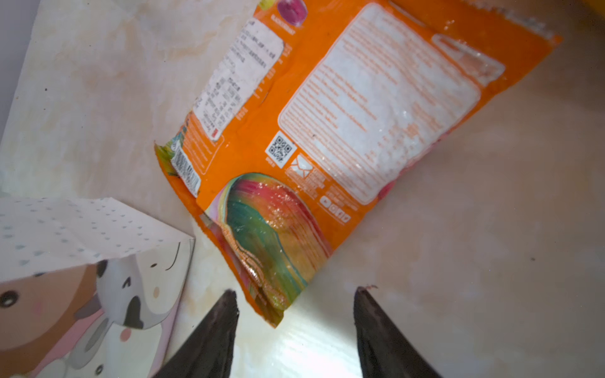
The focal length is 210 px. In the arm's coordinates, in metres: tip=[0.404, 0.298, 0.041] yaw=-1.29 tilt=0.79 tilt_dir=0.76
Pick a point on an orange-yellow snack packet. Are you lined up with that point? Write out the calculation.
Orange-yellow snack packet: pixel (341, 85)
Spot straight below the gripper: (303, 291)
Error right in the image ≈ 0.029 m
Error up in the image ≈ 0.084 m
Image right, in the arm's axes = (cos(yaw), sin(yaw)) = (cos(-1.29), sin(-1.29)) = (0.277, -0.961)
Image up, in the arm's axes = (-sin(yaw), cos(yaw)) = (0.961, 0.277)
Move = error right * image right + error up * image up = 0.029 * (0.277, -0.961) + 0.084 * (0.961, 0.277) = (0.089, -0.005) m
Target = tip + move = (0.404, 0.298) + (0.089, -0.005) = (0.493, 0.293) m
Distance to move = sqrt(0.089^2 + (-0.005)^2) = 0.089 m
Lined up (within 0.02 m)? 0.089 >= 0.02, so no
